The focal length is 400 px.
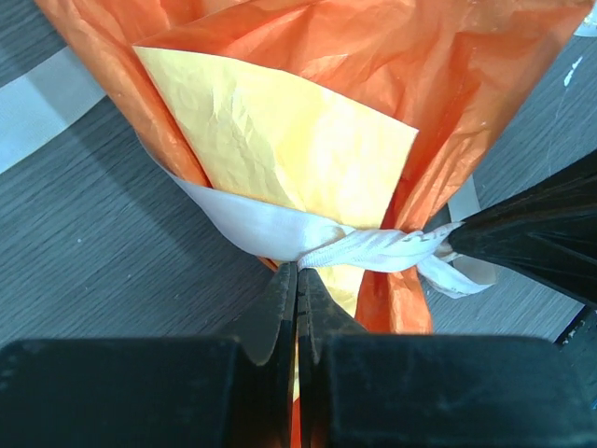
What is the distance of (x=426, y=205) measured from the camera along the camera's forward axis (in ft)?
0.61

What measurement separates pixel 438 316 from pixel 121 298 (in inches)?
7.21

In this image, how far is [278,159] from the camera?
147 millimetres

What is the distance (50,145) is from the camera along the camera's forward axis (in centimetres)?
16.9

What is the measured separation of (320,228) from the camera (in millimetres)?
151

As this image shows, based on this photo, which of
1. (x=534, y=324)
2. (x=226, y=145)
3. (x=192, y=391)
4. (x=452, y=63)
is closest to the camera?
(x=192, y=391)

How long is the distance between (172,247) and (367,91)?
0.390ft

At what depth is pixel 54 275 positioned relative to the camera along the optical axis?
0.568ft

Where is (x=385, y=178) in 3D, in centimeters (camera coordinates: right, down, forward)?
(3.6, -1.9, 16.7)

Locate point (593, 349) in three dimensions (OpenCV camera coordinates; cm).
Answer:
(22.8, 9.7, 30.5)

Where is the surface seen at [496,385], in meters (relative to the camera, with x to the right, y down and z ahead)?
(0.016, 0.013, 0.032)

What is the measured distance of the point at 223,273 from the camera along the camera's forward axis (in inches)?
7.85

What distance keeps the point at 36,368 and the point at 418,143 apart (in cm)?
18.9

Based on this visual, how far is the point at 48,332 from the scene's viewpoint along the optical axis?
0.17 meters

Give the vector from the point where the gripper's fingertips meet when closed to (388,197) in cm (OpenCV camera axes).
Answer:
(3.9, -3.0, 1.9)

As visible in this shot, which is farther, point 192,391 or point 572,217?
point 572,217

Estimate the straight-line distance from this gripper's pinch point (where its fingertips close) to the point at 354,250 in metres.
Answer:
0.03

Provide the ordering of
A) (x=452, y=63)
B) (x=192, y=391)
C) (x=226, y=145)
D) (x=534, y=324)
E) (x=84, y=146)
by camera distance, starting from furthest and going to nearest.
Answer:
(x=534, y=324), (x=452, y=63), (x=84, y=146), (x=226, y=145), (x=192, y=391)

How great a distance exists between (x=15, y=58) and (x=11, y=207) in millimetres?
60

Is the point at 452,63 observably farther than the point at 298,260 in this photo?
Yes

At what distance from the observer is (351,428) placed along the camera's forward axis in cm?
3.0

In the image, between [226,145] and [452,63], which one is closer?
[226,145]

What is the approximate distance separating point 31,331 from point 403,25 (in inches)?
8.60

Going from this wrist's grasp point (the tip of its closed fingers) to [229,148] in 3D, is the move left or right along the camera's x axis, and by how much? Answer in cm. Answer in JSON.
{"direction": "left", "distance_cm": 2.3}

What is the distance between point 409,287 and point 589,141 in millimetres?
213

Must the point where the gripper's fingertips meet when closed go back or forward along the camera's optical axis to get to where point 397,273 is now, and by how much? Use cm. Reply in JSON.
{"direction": "forward", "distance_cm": 3.0}

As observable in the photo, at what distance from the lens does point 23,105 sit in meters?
0.17
